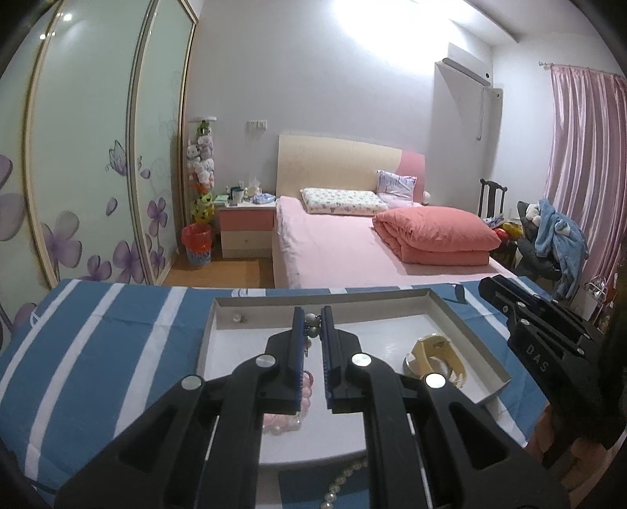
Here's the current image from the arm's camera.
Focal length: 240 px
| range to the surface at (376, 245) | 137.5 cm |
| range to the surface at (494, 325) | 32.0 cm |
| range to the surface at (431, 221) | 118.5 cm |
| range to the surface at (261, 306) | 30.4 cm |
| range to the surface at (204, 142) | 163.4 cm |
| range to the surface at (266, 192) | 210.8 cm |
